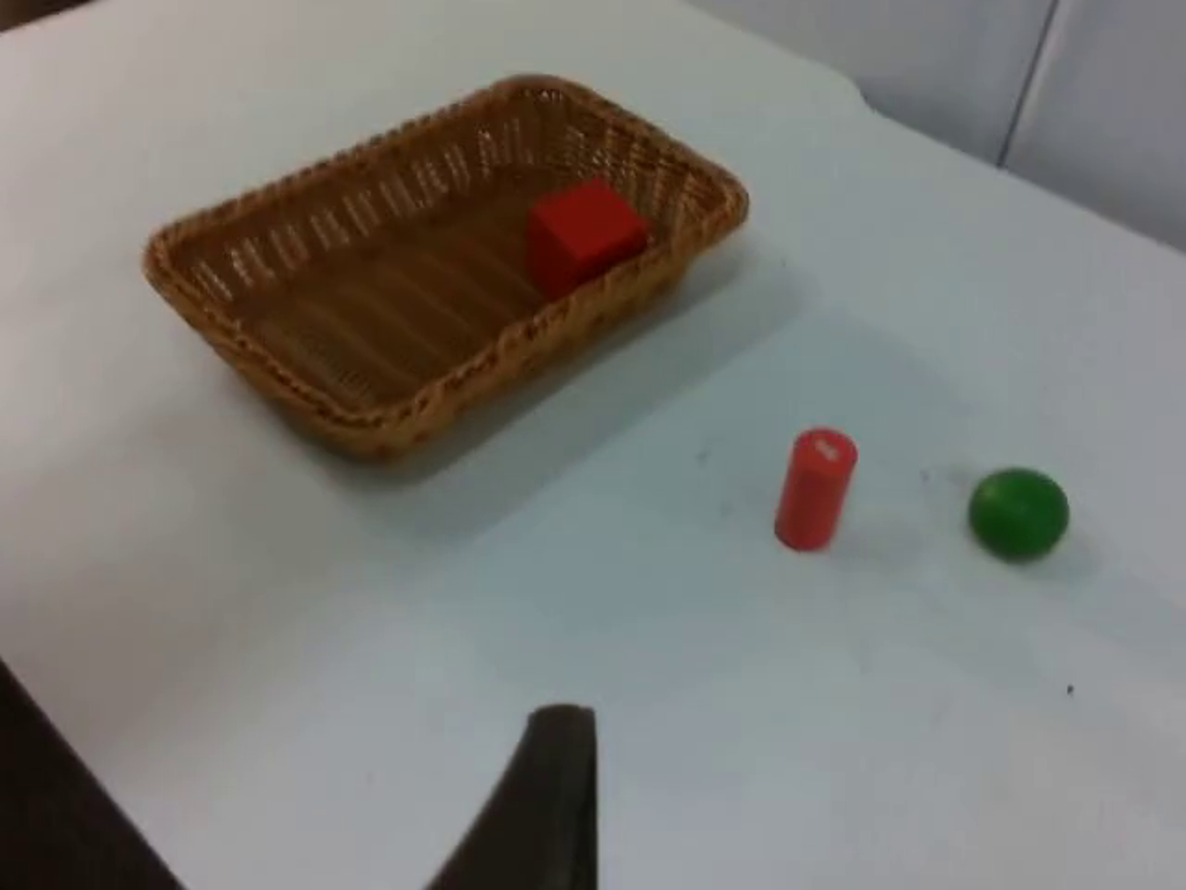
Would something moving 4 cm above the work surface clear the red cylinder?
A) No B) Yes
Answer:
A) No
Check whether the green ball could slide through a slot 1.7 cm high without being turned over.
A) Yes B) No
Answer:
B) No
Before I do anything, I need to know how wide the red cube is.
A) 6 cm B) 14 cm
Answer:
A) 6 cm
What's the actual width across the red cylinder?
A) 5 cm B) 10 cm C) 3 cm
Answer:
C) 3 cm
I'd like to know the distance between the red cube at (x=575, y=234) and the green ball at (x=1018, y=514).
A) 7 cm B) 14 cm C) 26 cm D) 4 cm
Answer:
C) 26 cm
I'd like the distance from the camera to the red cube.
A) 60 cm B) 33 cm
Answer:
A) 60 cm
